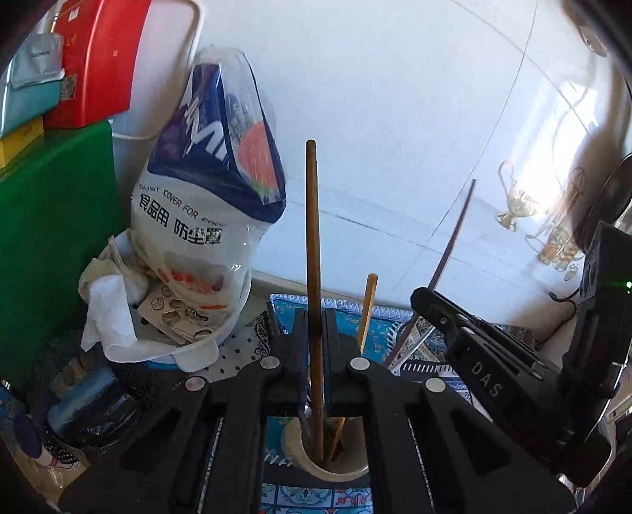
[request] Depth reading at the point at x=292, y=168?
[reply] 25.0 centimeters
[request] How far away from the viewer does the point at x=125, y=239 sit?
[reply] 23.8 centimeters
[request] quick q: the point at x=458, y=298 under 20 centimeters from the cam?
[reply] no
